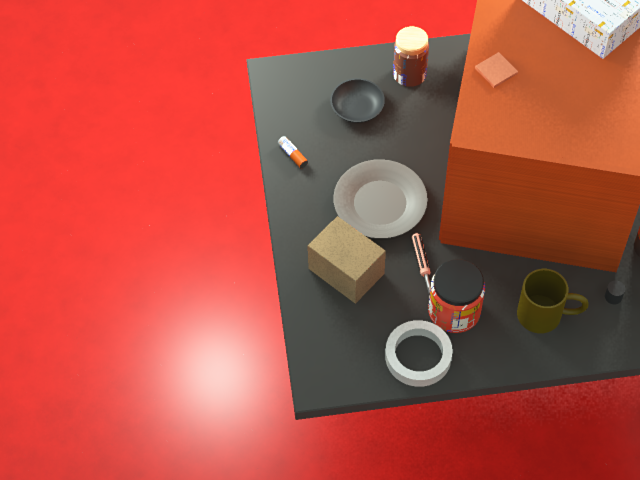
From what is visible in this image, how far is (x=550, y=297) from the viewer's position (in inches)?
87.59

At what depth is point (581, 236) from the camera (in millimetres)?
2187

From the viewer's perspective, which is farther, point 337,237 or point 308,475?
point 308,475

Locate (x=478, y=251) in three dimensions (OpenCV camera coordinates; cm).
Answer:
(26.3, 1.9, 228.1)

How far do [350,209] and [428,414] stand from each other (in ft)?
2.140

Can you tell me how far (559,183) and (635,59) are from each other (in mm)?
239

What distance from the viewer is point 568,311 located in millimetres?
2193

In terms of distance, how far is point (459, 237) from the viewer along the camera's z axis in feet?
7.426

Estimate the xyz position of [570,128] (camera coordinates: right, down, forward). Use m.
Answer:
(0.377, -0.168, 2.065)

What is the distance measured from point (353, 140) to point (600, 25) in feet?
1.661

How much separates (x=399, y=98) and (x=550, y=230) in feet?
1.366

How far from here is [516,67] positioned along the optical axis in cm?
212.7

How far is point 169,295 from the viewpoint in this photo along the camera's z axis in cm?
295.0

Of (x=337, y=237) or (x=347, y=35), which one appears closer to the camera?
(x=337, y=237)

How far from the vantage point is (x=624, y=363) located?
2171mm

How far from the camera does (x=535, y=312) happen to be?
2.147 metres

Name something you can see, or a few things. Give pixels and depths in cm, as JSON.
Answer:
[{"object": "bowl", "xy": [357, 100], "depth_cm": 244.1}, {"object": "box", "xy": [346, 259], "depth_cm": 218.9}]

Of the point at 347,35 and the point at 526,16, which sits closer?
the point at 526,16
